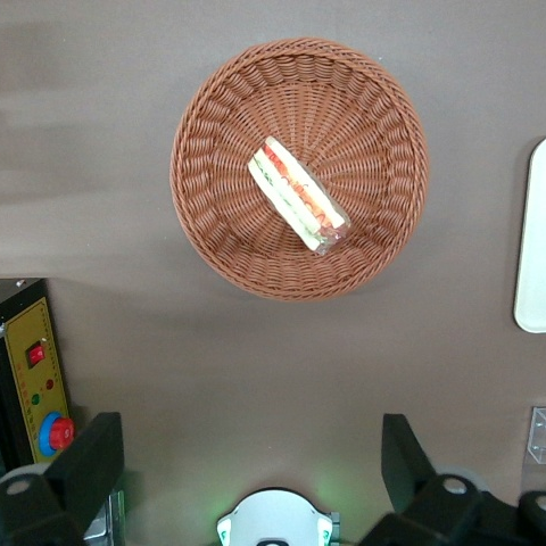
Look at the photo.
### Does the width of the basket at column 306, row 91 exceed 670 mm?
no

### What depth would a depth sensor at the camera report for the basket at column 306, row 91? Reply in plain English.
The camera is separated from the basket at column 306, row 91 by 513 mm.

